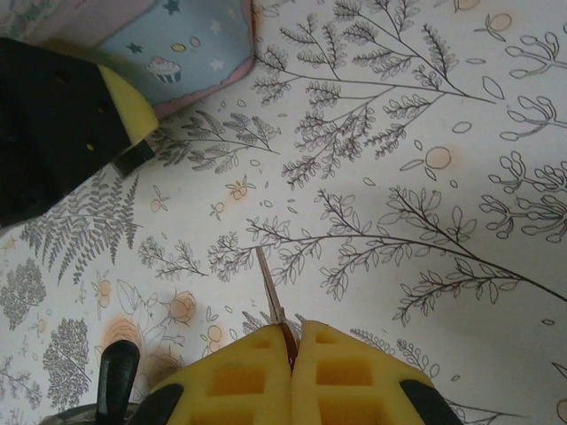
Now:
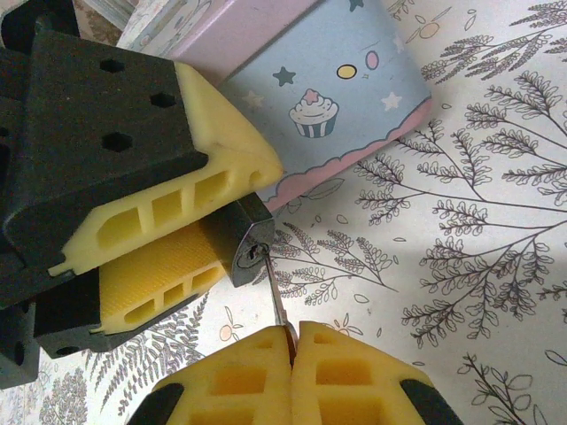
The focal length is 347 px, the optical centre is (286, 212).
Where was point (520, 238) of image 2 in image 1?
[358, 106]
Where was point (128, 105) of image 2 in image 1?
moved
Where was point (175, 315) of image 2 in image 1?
[111, 199]
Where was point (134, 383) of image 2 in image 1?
[83, 259]
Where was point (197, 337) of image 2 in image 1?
[132, 213]
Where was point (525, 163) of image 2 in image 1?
[368, 48]
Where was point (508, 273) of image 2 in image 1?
[348, 131]
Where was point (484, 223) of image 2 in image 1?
[337, 97]
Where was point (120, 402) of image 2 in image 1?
[74, 274]
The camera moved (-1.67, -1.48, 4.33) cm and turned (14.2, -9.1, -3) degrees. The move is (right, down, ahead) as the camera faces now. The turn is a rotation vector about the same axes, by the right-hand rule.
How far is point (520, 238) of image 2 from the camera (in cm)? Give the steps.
Match in image 1: (358, 106)
Lens distortion: small
With the camera's turn undone = (358, 106) rotated by (-14.2, 9.1, 3) degrees = (417, 198)
Parallax in x = 417 − 520 = -103 px
Pixels from centre = 417 − 286 = 131 px
Depth = (focal length × move right − pixels from centre × move ahead) / parallax = (347 × (-1.67) − 131 × 4.33) / (-103) = (-579.49 − 567.23) / (-103) = -1146.72 / (-103) = 11.1 cm
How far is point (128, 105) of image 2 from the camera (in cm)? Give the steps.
Match in image 1: it moved, so can't triangulate
Depth ≈ 7.7 cm
